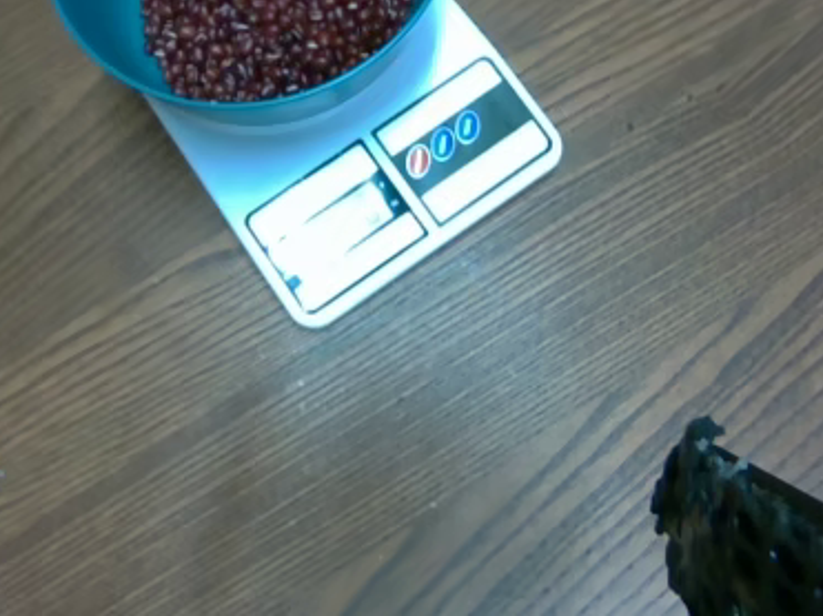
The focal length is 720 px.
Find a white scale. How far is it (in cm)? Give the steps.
Position in the image: (349, 187)
Opposite edges: (227, 221), (491, 45)
Apparent size = √((491 - 227)² + (221 - 45)²) = 317 px
Physical size ≈ 15.3 cm
Distance from the camera = focal length · physical size / apparent size = 720 · 15.3 / 317 = 34.8 cm
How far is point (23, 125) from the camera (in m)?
0.39
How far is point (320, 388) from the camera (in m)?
0.34
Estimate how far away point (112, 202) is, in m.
0.37
